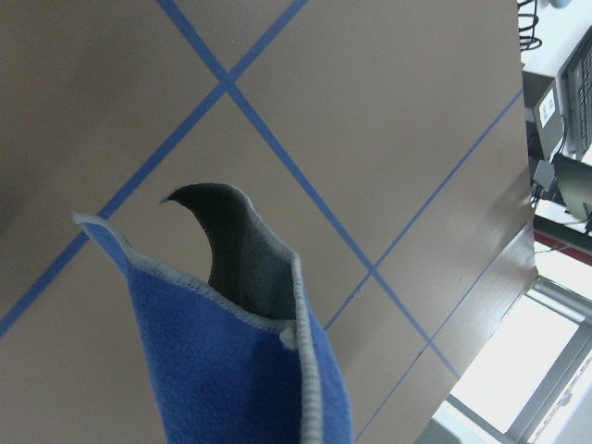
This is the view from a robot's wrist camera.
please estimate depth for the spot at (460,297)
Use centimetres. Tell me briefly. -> Roughly 96.3 cm from the viewpoint.
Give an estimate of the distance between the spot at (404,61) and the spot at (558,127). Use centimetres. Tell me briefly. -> Best guess: 68.5 cm.
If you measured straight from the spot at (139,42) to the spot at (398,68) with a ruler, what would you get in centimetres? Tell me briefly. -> Somewhere around 30.0 cm.
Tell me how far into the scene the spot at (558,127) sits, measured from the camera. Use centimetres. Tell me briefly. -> The depth is 98.6 cm.
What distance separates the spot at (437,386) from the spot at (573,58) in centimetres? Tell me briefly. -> 88.0 cm
